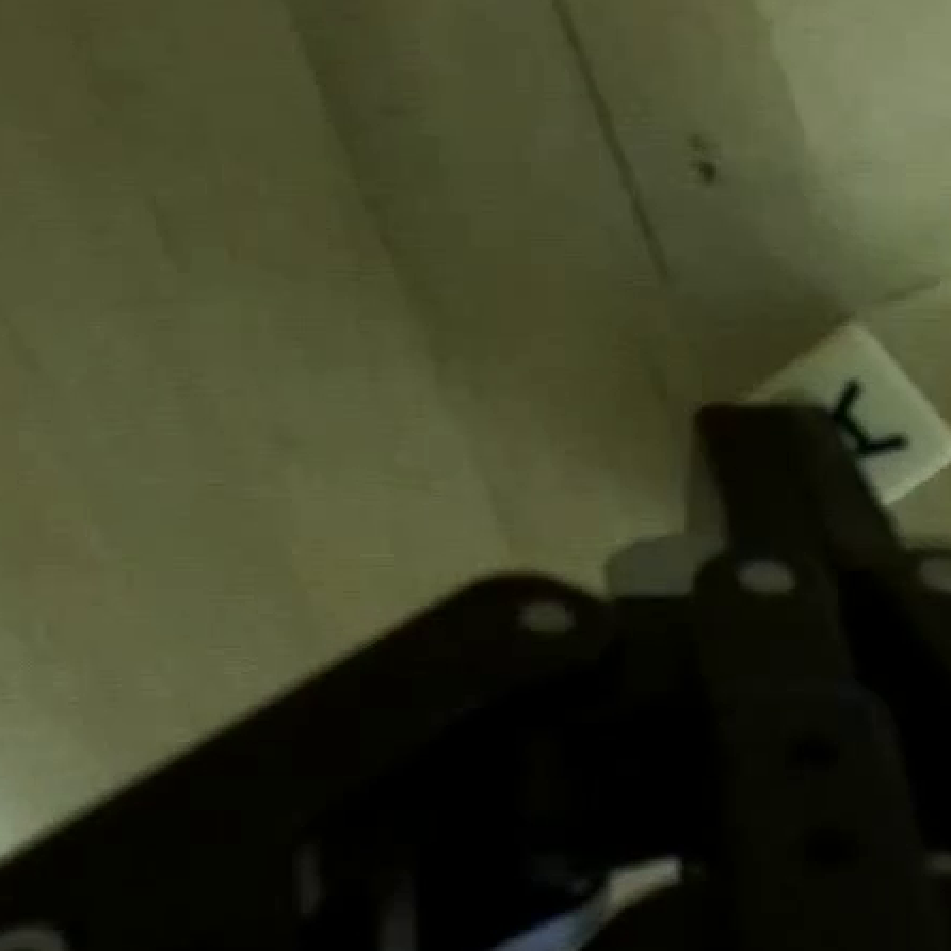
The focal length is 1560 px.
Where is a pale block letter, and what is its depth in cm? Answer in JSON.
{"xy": [900, 423], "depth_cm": 16.8}
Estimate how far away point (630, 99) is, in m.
0.165
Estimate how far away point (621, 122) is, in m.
0.166
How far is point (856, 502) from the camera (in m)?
0.144
